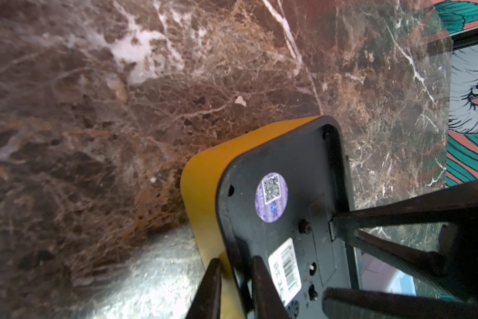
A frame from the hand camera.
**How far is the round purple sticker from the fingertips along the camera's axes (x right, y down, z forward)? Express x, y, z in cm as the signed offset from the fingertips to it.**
(1.8, -2.8, 0.6)

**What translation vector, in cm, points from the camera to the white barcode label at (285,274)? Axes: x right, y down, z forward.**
(2.7, 6.1, 10.9)

